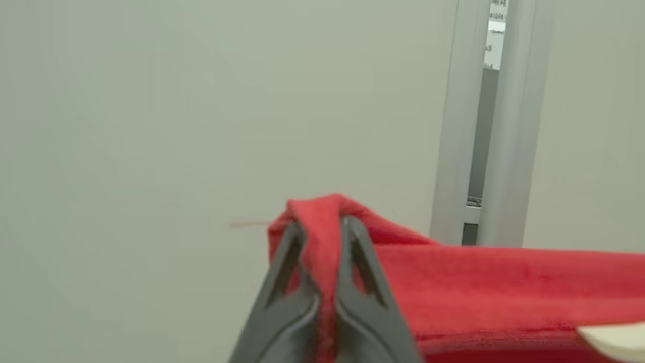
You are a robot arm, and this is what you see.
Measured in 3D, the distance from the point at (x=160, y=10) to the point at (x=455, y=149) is 27.3 cm.
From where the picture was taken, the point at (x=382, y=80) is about 42.7 cm away.
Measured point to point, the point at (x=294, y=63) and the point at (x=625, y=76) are 29.4 cm apart.
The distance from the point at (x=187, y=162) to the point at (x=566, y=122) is 33.0 cm.
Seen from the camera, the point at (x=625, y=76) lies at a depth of 44.9 cm.
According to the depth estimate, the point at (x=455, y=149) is 43.5 cm from the camera.
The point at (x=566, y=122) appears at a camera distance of 44.5 cm.
